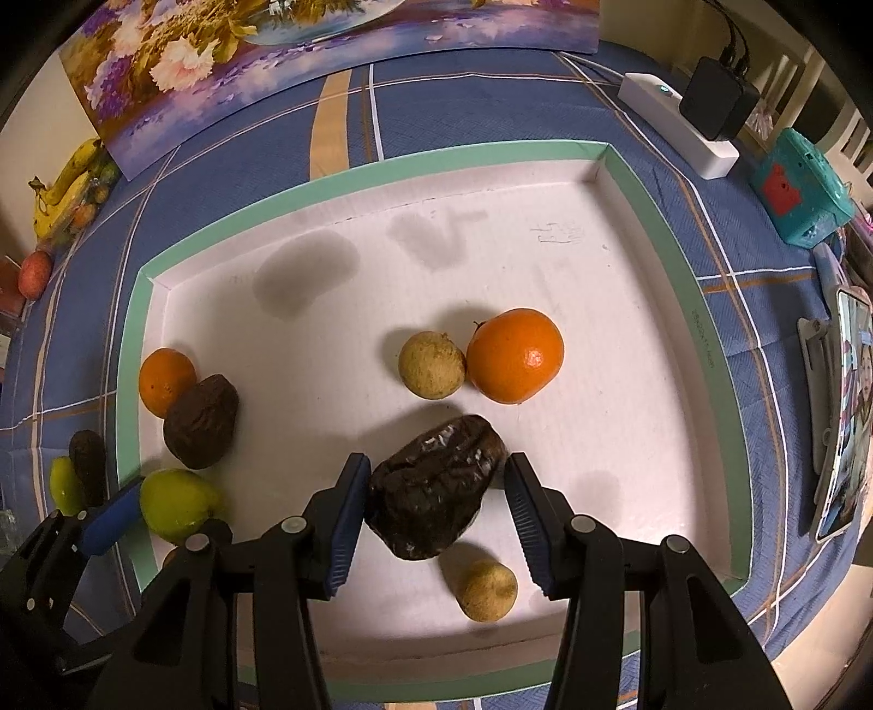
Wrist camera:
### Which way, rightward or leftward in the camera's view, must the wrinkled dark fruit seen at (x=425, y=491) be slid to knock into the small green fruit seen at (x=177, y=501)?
Leftward

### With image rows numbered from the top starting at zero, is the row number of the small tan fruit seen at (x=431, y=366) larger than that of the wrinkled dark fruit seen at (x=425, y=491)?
No

